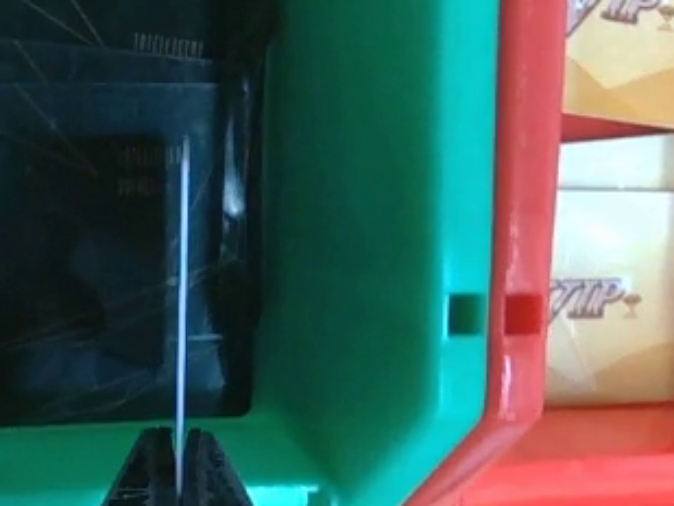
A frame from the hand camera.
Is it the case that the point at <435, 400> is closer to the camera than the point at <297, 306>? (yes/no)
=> yes
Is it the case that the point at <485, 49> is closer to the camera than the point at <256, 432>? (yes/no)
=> yes
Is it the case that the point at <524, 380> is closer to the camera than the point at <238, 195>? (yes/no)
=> yes
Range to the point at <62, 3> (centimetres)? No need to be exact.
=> 19 centimetres
